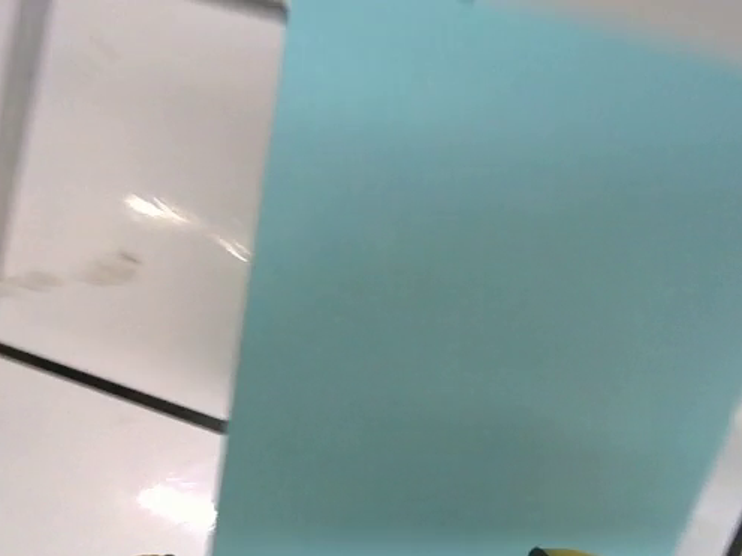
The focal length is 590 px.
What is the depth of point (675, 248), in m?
0.13
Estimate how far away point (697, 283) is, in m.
0.13
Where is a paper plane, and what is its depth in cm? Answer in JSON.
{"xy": [504, 299], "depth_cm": 13.8}
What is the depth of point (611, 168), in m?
0.13
